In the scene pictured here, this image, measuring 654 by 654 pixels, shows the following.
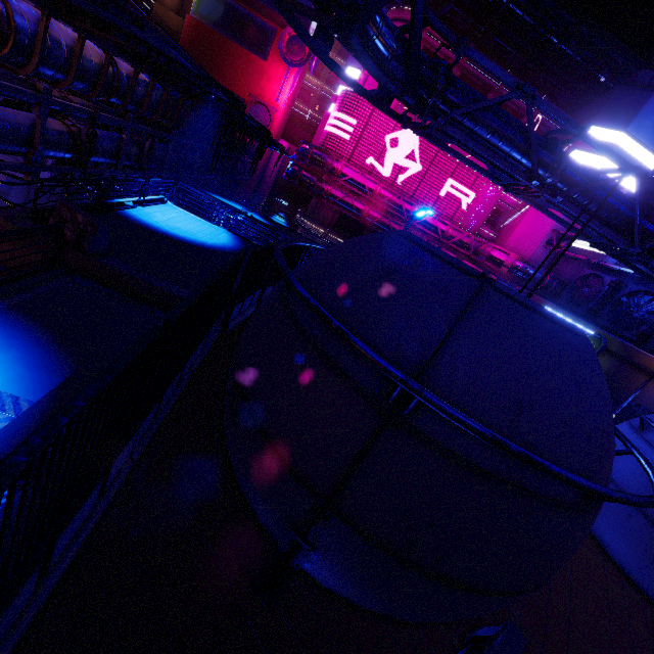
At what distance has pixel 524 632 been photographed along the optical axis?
611 cm

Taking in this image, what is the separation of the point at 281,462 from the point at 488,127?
39.0 ft

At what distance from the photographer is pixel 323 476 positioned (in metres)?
4.27

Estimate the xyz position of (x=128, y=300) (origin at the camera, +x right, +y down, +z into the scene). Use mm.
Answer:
(-5618, -736, 9242)

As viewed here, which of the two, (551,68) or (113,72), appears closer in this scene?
(113,72)

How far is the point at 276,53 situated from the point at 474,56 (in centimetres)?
4153

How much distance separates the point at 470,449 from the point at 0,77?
1556 cm

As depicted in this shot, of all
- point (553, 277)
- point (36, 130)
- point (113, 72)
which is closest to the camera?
point (36, 130)

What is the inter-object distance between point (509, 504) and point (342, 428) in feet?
7.12

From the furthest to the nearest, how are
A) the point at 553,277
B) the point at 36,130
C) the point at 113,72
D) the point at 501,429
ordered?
the point at 553,277 → the point at 113,72 → the point at 36,130 → the point at 501,429

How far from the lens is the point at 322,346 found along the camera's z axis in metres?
4.57

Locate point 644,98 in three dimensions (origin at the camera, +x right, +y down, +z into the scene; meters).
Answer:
(31.23, -22.48, 32.19)

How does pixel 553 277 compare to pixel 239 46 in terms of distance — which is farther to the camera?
pixel 239 46

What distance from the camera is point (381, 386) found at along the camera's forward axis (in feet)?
13.5

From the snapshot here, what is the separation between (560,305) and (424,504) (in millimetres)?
37587

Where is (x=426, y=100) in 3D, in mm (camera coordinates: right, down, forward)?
(3175, -7214, 10422)

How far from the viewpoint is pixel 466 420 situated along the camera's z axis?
11.3ft

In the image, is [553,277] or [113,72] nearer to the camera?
[113,72]

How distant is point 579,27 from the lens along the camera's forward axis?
3772 cm

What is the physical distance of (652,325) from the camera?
25.0m

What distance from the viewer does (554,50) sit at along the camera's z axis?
4097 centimetres

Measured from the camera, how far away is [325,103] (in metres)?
61.1

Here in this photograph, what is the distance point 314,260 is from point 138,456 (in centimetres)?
446
